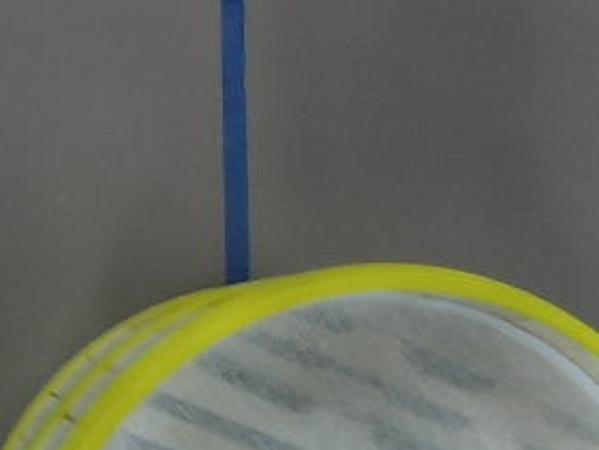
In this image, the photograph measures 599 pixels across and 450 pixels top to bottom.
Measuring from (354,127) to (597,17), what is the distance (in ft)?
0.408

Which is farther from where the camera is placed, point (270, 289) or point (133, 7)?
point (133, 7)

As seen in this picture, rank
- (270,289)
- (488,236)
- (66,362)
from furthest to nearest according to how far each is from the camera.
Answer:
(488,236), (66,362), (270,289)

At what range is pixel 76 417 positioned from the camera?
25.0 centimetres

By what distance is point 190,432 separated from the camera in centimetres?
27.5

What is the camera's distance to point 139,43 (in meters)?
0.373

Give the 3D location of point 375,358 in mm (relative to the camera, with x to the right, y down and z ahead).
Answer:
(22, 40, 296)

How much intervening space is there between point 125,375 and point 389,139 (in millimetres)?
194

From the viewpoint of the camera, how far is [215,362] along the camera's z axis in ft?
0.913

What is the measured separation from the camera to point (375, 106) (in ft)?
1.323

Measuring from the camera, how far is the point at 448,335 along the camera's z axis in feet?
0.990

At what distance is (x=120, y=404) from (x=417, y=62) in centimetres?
22.7

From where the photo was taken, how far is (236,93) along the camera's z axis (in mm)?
384

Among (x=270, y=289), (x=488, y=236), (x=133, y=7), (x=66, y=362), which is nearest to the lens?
(x=270, y=289)

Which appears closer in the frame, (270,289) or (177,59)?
(270,289)

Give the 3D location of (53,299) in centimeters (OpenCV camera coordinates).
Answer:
(-9.1, 2.8, 35.1)

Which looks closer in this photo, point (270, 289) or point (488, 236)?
point (270, 289)

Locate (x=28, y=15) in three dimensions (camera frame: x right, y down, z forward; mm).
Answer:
(-102, -79, 359)

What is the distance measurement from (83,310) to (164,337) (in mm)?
113

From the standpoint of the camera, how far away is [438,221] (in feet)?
1.335

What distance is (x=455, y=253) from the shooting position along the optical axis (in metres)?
0.408

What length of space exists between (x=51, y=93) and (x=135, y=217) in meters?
0.056

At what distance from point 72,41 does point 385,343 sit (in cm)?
16.7
